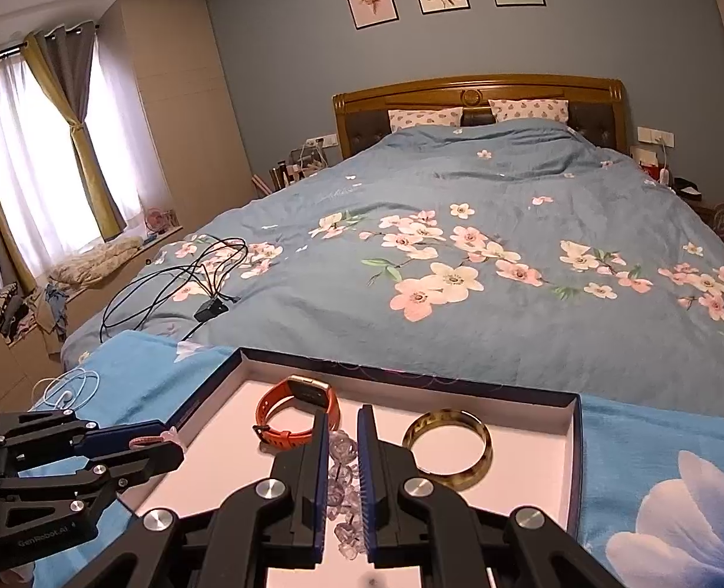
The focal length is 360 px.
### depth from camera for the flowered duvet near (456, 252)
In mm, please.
~622 millimeters.

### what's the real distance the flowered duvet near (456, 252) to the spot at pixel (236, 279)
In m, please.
~0.515 meters.

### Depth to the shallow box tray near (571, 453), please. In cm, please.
~18.9 centimeters.

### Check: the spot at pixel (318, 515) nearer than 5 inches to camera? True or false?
True.

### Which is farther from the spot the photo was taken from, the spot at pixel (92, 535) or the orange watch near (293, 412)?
The orange watch near (293, 412).

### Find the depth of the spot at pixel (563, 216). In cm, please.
~82.0 centimeters.

